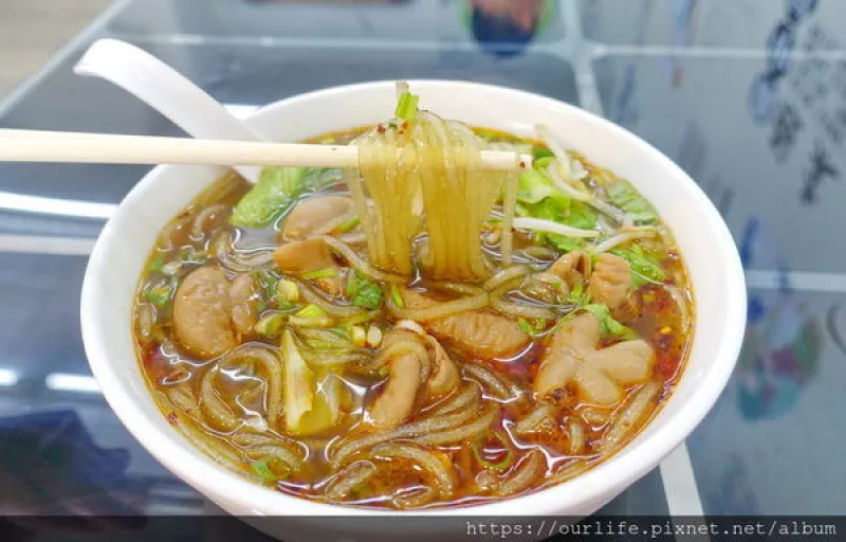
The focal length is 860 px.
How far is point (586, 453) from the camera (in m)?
0.231
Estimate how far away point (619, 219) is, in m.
0.294
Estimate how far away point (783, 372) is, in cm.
29.6
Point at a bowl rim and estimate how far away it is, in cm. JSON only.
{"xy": [525, 503], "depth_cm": 20.2}
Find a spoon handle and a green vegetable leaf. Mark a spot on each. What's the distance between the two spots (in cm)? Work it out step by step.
Spoon handle: at (167, 94), depth ≈ 29.4 cm
Green vegetable leaf: at (269, 197), depth ≈ 30.5 cm
Offset across the image ≈ 4.7 cm
Depth offset = 30.5 − 29.4 = 1.1 cm
Straight-line distance = √(offset across the image² + depth offset²) = √(4.7² + 1.1²) = 4.8 cm
